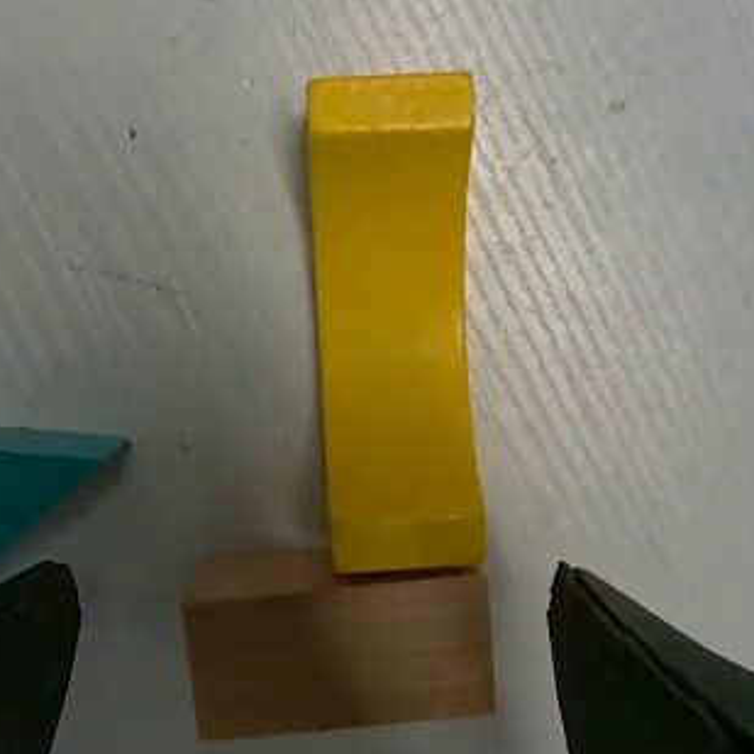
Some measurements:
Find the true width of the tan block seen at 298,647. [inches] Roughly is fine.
about 1 in
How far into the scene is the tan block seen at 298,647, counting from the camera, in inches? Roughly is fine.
about 6 in
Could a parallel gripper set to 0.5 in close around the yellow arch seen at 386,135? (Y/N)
N
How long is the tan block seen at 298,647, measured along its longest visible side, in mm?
about 49 mm
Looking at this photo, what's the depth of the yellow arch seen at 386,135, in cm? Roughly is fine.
about 14 cm
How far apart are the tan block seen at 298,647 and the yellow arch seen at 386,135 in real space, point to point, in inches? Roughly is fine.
about 3 in
